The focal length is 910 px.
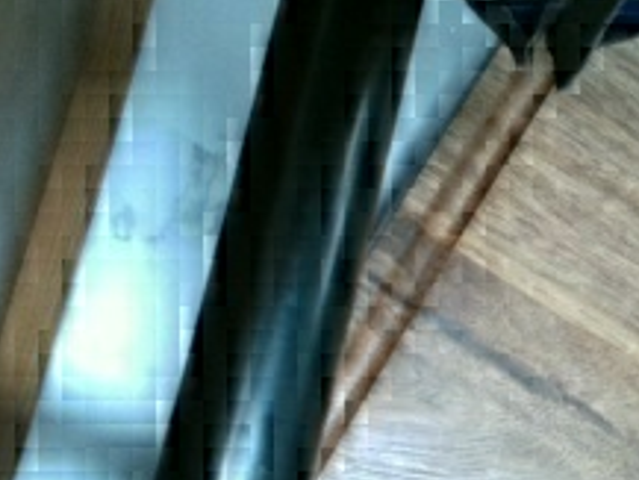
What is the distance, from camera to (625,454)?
0.195 meters

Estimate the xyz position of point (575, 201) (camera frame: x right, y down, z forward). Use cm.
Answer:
(5.7, -0.9, 20.1)

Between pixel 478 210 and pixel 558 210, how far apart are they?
0.018 meters

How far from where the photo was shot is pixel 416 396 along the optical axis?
0.192m

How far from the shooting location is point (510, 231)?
0.652 ft

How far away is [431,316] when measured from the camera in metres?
0.194

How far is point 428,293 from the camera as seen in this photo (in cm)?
19.5

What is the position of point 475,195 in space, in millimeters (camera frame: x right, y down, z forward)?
(35, -10, 199)

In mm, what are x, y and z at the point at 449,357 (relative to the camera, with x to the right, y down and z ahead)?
(28, 25, 194)

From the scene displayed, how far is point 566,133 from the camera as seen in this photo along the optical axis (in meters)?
0.203

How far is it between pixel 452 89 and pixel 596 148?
3.6 cm

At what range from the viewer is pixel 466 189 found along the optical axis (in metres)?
0.199

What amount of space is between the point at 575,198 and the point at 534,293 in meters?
0.024

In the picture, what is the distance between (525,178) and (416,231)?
2.8cm

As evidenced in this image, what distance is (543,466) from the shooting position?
19.3 cm

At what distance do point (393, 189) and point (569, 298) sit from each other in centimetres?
4.6

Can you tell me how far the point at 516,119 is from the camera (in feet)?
0.664
